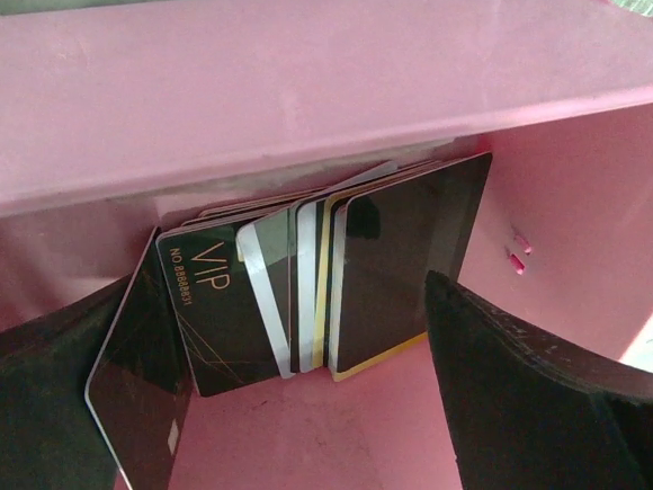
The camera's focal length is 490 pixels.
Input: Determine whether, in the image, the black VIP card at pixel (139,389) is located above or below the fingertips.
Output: below
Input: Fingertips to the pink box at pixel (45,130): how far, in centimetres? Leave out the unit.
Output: 9.4
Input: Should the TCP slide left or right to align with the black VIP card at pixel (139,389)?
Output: left
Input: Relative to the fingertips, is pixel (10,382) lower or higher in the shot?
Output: lower
